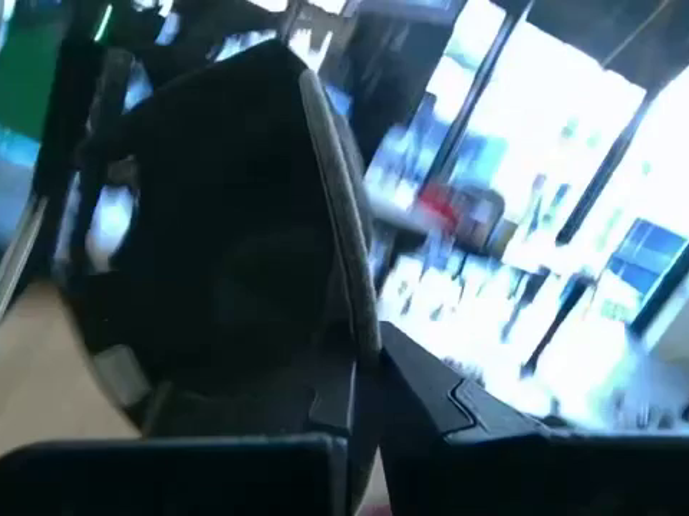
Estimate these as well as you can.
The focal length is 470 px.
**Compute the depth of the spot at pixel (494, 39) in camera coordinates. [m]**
3.63

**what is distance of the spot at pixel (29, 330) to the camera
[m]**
0.52

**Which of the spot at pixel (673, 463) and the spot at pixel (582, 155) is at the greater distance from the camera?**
spot at pixel (582, 155)

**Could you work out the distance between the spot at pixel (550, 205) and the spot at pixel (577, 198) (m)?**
0.21

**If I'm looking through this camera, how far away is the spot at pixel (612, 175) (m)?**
3.79

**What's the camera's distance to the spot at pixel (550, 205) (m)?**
3.91

